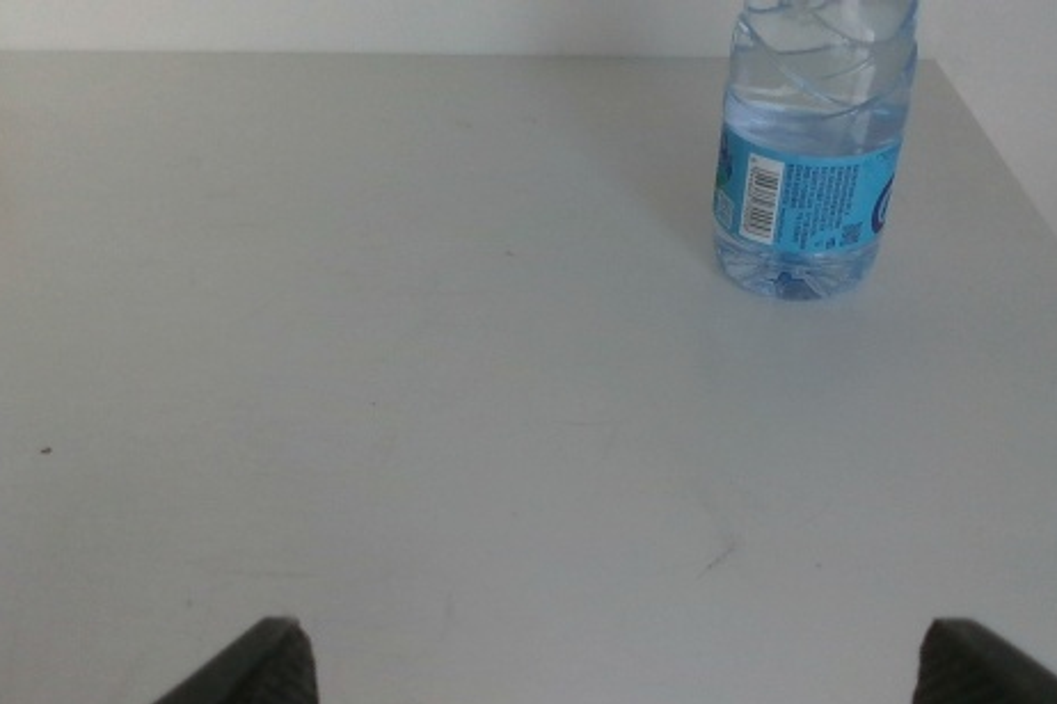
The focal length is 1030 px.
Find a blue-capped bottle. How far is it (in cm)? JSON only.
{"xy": [822, 69], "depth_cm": 34.3}
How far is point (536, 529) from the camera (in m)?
0.305
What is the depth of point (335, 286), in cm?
40.4
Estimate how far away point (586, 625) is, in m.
0.278
